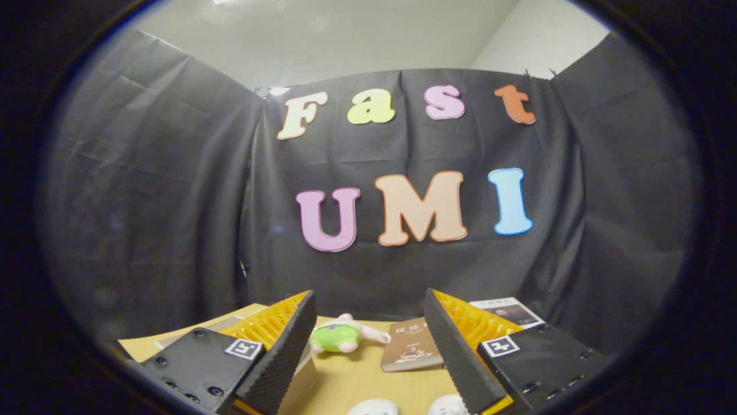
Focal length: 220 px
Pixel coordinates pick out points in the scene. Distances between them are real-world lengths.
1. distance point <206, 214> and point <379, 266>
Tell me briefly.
Best guess: 86.0 cm.
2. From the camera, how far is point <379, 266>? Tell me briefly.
91.3 cm, roughly.
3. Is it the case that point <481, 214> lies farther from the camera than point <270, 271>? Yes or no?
No.
